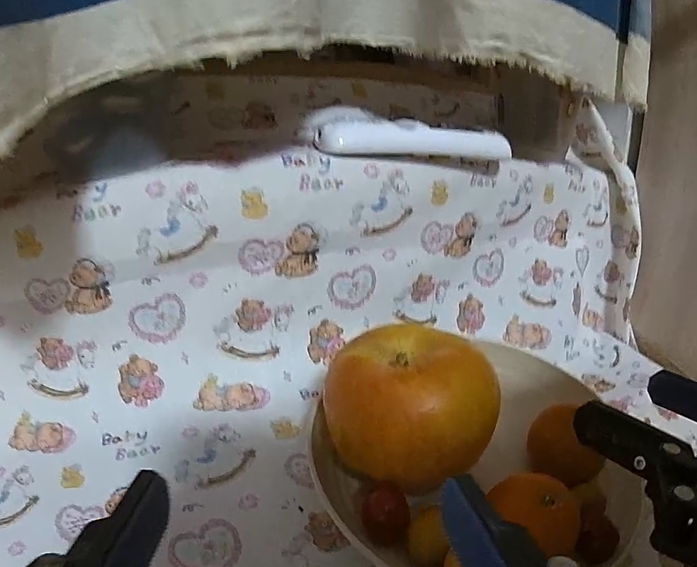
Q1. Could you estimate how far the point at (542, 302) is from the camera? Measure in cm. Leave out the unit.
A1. 38.0

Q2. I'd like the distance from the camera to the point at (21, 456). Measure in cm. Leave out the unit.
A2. 19.9

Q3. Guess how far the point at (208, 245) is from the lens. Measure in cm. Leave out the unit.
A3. 24.5

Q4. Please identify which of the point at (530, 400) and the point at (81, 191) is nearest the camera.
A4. point at (81, 191)

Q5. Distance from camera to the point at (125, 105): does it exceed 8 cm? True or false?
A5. true

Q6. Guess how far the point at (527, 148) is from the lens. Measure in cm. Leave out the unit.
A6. 36.5

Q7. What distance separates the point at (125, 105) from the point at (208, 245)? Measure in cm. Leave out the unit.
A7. 9.8

